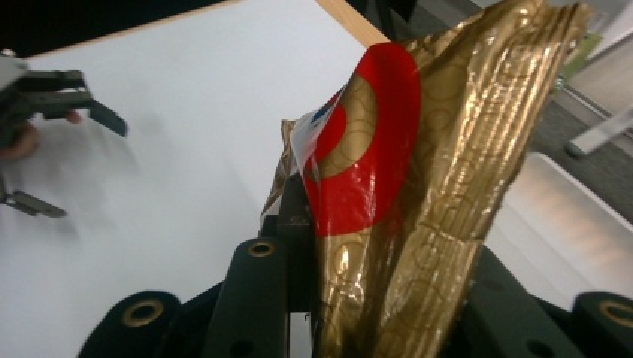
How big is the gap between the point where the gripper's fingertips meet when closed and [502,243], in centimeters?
26.0

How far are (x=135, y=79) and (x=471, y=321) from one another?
471 mm

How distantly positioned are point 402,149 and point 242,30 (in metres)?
0.48

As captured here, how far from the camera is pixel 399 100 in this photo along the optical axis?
2.55 inches

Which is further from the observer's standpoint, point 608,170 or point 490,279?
point 608,170

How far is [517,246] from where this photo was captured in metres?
0.30

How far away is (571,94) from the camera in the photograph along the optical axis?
4.335 ft

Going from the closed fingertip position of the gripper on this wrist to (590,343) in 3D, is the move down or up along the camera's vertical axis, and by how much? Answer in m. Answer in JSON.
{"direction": "down", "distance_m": 0.022}

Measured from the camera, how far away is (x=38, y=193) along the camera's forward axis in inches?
13.14

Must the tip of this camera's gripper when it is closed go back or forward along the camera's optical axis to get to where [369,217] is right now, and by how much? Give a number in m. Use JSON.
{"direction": "back", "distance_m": 0.045}

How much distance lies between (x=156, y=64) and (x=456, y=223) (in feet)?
1.55

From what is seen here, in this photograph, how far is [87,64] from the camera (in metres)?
0.42

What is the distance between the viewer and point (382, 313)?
0.06 meters

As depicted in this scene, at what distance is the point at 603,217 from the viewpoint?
0.822 feet

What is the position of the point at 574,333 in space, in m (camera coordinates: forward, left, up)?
(0.062, -0.050, -0.030)

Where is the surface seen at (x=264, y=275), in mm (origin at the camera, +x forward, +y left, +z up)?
(68, 11, -20)

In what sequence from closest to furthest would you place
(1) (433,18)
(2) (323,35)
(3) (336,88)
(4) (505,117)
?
(4) (505,117) < (3) (336,88) < (2) (323,35) < (1) (433,18)

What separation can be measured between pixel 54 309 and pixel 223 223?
0.16 metres

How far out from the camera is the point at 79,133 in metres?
0.37

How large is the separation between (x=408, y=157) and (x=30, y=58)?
1.830ft

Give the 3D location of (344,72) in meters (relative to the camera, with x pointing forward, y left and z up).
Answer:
(0.441, -0.039, 0.146)

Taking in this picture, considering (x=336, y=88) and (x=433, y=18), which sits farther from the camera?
(x=433, y=18)

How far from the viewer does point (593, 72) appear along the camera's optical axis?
54.79 inches

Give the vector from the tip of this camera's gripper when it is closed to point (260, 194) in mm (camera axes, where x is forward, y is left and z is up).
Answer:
(229, 67, -7)

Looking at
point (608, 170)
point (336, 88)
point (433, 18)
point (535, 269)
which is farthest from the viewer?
point (433, 18)

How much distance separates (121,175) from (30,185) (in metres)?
0.09

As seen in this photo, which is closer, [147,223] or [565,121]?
[147,223]
